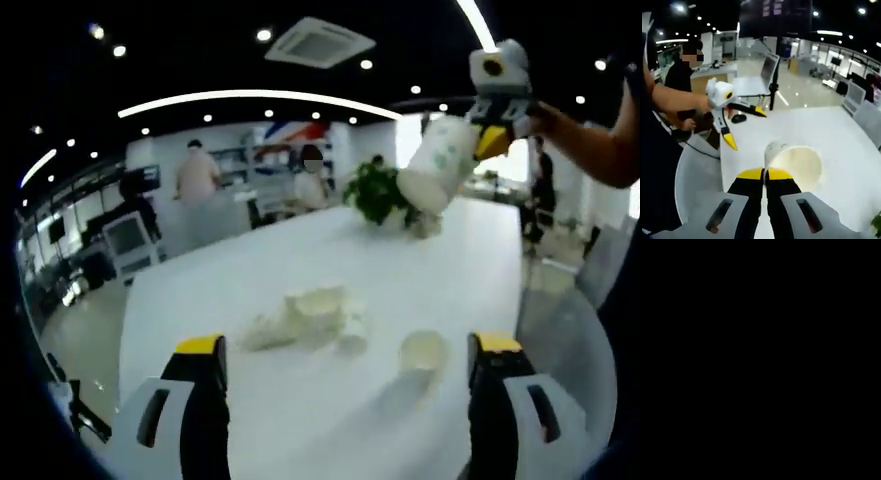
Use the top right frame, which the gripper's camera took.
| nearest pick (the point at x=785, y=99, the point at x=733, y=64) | the point at x=733, y=64 |
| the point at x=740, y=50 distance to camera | 5.1 metres |
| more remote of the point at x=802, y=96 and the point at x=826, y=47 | the point at x=826, y=47 |
